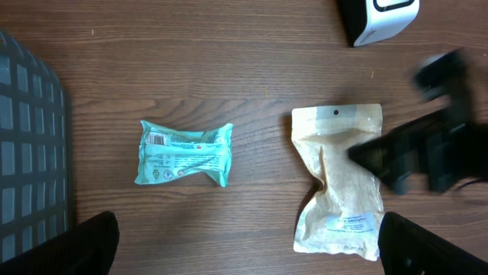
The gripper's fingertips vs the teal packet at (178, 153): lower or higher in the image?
Lower
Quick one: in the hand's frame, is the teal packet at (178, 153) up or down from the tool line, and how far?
3.4 in down
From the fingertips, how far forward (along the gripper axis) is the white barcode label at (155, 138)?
Approximately 8.6 in
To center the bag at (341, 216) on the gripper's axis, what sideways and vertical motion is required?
5.4 in right; 7.1 in down
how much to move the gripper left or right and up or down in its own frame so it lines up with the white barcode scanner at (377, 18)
7.3 in right; 2.8 in up
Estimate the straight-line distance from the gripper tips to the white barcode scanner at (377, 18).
Approximately 14.7 in
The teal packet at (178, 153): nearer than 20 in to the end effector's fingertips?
Yes
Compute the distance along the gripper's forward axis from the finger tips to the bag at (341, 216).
Approximately 7.7 in
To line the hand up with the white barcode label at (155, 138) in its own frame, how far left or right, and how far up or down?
4.6 in left; 2.7 in down
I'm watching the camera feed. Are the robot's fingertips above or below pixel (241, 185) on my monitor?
Below
